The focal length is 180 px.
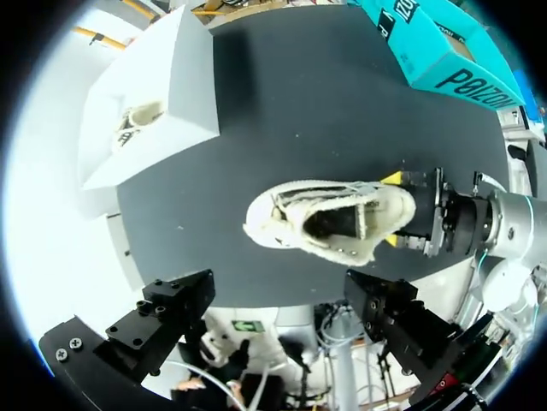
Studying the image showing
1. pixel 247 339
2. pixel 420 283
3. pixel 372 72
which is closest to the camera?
pixel 372 72

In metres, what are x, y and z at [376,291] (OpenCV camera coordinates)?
(0.044, 0.037, 0.067)

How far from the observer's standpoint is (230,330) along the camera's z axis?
133.4 centimetres

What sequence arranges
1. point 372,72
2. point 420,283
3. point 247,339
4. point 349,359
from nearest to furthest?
point 372,72, point 349,359, point 420,283, point 247,339

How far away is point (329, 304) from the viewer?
0.986m

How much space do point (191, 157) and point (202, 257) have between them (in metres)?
0.206

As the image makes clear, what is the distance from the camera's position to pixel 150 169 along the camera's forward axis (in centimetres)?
33.4

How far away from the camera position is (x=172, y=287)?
2.70 inches

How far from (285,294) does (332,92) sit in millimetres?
385

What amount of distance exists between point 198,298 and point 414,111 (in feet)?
1.339

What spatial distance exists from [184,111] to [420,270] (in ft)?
1.650

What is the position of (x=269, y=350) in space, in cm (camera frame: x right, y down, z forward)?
(-8.6, 129.9, 131.3)

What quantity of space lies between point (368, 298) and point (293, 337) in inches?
41.71

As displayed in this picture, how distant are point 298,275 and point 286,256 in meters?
0.044

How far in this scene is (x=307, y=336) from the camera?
849mm

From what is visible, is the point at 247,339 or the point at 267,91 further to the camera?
the point at 247,339

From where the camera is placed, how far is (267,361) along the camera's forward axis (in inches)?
53.38

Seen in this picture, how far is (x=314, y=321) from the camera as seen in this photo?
0.886m

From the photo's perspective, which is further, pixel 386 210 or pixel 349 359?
pixel 349 359

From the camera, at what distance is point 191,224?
13.36 inches

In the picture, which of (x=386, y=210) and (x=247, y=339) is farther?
(x=247, y=339)

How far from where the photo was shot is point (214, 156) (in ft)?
1.004

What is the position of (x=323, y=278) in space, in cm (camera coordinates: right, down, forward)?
(8.3, 12.7, 31.4)
